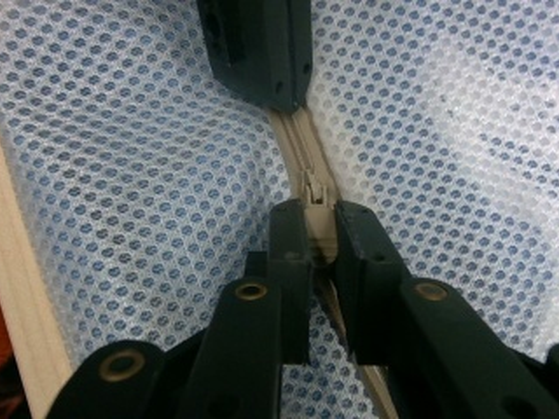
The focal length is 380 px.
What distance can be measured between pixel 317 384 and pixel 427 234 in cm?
5.4

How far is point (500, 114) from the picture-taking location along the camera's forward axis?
0.385ft

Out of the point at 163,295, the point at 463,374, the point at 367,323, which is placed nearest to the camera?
the point at 463,374

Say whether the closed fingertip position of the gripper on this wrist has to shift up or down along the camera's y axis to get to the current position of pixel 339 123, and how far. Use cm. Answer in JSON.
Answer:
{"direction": "up", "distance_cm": 3.2}

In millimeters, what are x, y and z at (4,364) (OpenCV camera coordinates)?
(-75, 42, 104)

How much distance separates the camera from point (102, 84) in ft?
0.361

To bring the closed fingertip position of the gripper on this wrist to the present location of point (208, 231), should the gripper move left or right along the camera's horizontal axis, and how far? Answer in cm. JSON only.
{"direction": "left", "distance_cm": 3.1}

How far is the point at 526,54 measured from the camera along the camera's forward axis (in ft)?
0.383

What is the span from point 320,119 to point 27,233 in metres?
0.090

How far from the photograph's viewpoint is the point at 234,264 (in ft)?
0.352

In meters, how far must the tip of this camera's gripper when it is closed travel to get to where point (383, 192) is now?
0.024

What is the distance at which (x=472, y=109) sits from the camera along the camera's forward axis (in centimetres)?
11.7

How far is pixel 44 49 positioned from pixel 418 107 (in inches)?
4.32

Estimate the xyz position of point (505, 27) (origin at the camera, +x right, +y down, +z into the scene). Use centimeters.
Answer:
(7.1, -5.7, 11.6)

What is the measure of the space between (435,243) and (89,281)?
9.9cm

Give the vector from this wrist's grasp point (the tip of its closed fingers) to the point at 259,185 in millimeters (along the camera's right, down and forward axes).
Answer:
(-16, -13, -5)

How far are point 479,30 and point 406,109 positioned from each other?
35 millimetres

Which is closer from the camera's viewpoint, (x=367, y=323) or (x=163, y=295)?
(x=367, y=323)

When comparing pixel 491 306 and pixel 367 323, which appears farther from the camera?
pixel 491 306

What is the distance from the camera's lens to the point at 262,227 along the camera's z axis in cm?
10.6

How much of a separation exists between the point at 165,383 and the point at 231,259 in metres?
0.056

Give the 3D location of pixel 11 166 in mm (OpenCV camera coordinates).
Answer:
(-75, -12, 106)

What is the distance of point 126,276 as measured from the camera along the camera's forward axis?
104mm

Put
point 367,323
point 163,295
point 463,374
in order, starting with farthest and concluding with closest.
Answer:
point 163,295 → point 367,323 → point 463,374

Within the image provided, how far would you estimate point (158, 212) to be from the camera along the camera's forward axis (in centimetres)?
10.7

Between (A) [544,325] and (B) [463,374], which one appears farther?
(A) [544,325]

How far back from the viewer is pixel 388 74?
0.379 ft
